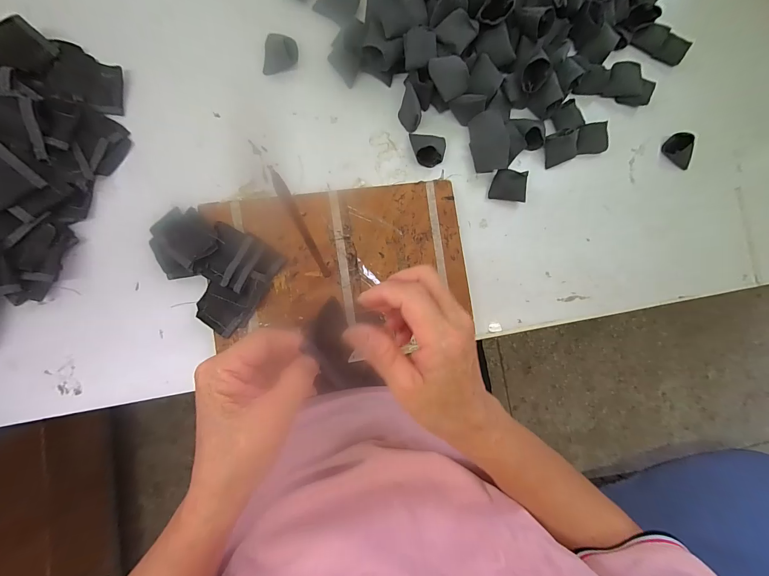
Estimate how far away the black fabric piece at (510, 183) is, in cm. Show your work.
Opposite edges: (489, 187), (526, 187)
True span ≈ 4.3 cm
Span in the image = 526 − 489 = 37 px
Focal length ≈ 320 px
Depth = focal length × true span / span in the image = 320 × 4.3 / 37 = 37.2 cm
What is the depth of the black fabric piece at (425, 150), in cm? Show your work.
Opposite edges: (411, 145), (446, 145)
True span ≈ 4.0 cm
Span in the image = 446 − 411 = 35 px
Depth = focal length × true span / span in the image = 320 × 4.0 / 35 = 36.6 cm
